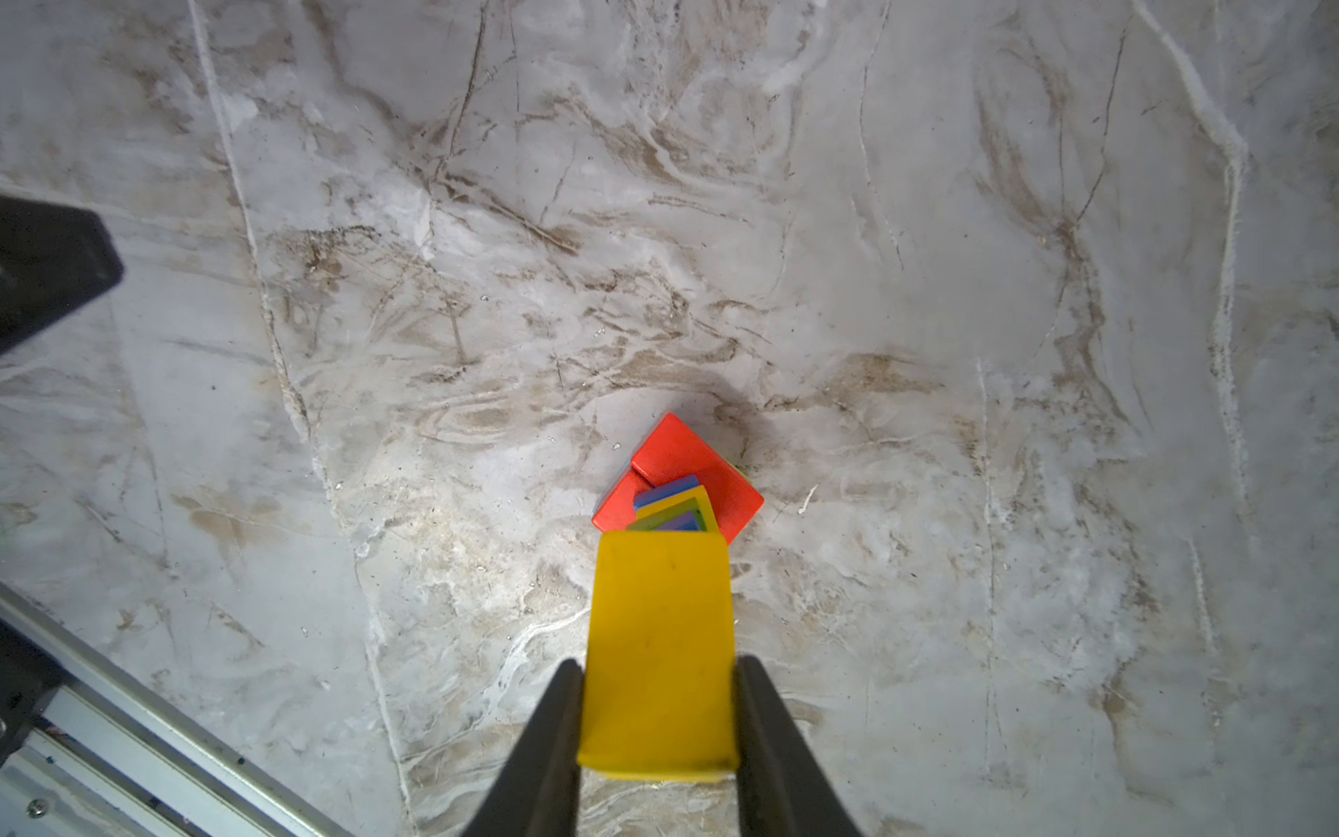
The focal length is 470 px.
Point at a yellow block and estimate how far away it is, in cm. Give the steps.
Position in the image: (657, 707)
Edge pixels: (587, 656), (734, 656)
Size in pixels = 734 − 587 = 147 px
Physical size ≈ 2.8 cm
Distance = focal length × physical size / size in pixels = 470 × 2.8 / 147 = 9.0 cm
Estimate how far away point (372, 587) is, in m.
0.264
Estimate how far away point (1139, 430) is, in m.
0.264
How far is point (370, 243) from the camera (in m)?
0.251
